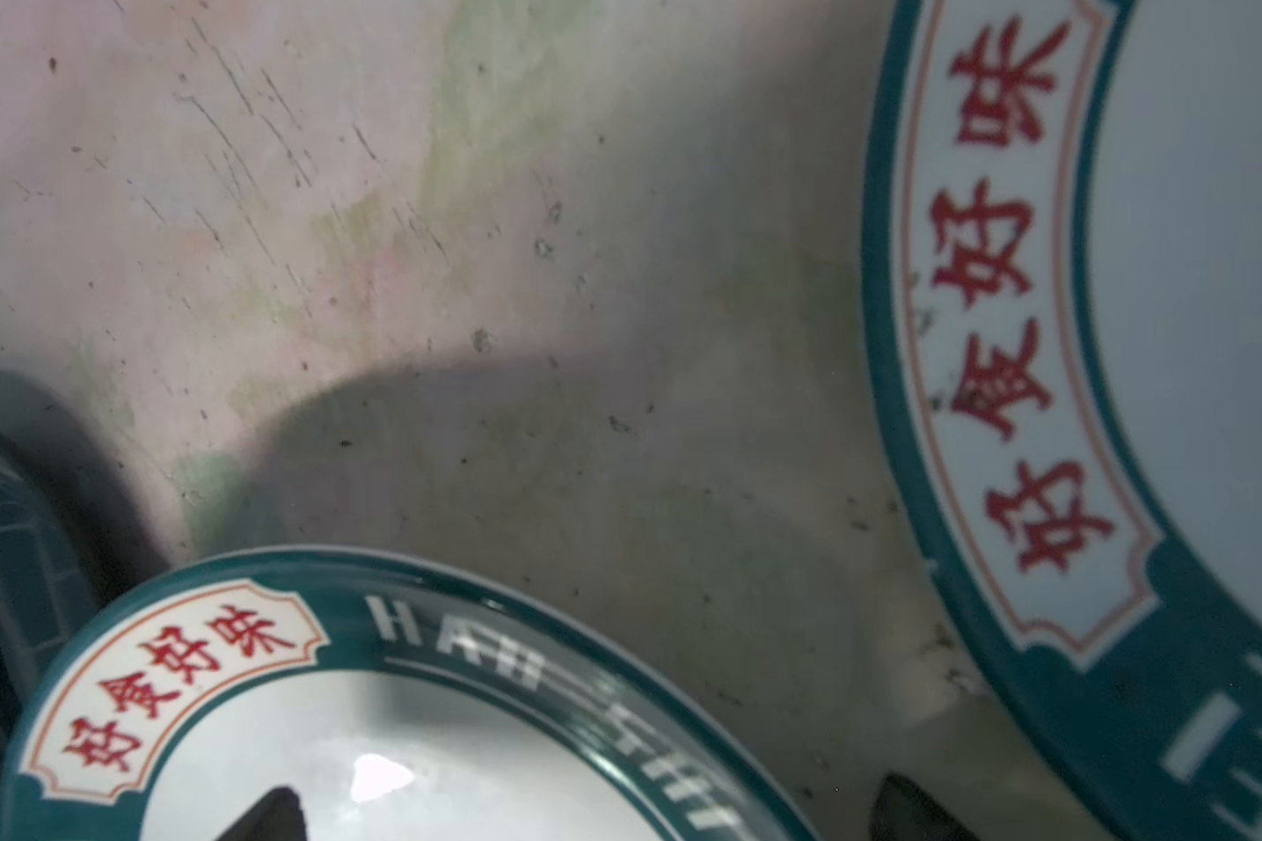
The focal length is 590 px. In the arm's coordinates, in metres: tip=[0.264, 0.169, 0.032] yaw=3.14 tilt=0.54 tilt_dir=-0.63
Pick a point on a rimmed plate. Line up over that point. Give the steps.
Rimmed plate: pixel (543, 824)
Spot straight below the gripper: (594, 778)
Error right in the image ≈ -0.012 m
Error up in the image ≈ -0.015 m
Image right, in the arm's axes = (cos(yaw), sin(yaw)) = (cos(3.14), sin(3.14)) = (-1.000, 0.002)
Image up, in the arm's axes = (-sin(yaw), cos(yaw)) = (-0.002, -1.000)
Move = error right * image right + error up * image up = -0.012 * (-1.000, 0.002) + (-0.015) * (-0.002, -1.000) = (0.012, 0.015) m
New position = tip + move = (0.264, 0.169) + (0.012, 0.015) = (0.276, 0.184) m
Length of the move = sqrt(0.012^2 + 0.015^2) = 0.019 m
Already lined up (within 0.02 m)? 0.019 < 0.02, so yes
